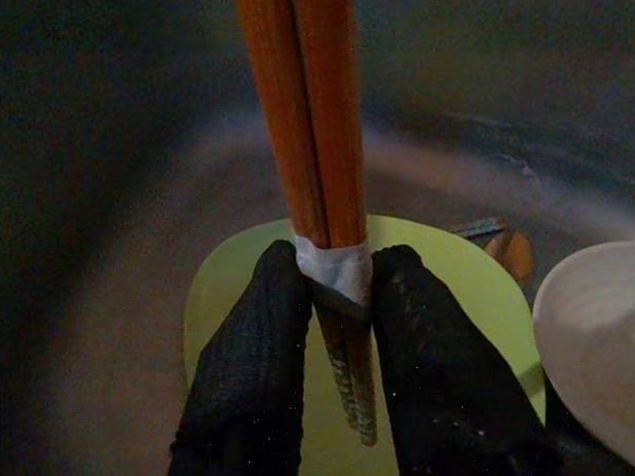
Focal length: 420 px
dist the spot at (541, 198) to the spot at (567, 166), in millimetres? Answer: 31 mm.
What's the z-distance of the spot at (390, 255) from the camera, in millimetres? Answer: 89 mm.
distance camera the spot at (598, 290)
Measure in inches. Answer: 10.8 in.
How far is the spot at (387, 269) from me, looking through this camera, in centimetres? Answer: 8.5 cm.
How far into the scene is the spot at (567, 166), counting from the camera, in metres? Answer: 0.326 m.
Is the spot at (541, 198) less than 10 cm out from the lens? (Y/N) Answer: N.
